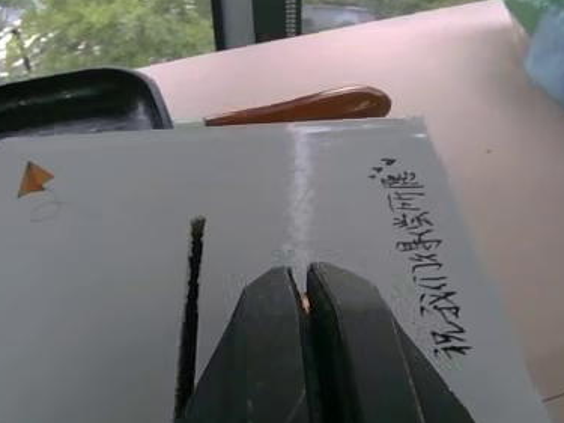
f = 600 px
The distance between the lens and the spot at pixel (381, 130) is 0.16 meters.
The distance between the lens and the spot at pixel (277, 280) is 0.10 meters.
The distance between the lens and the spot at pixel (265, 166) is 0.15 meters.
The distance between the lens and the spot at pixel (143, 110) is 0.38 meters.
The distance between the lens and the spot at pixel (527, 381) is 0.11 meters.
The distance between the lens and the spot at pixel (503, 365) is 0.11 meters.
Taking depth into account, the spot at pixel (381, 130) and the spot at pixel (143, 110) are 0.25 meters apart.
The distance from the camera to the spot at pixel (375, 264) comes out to 0.13 meters.
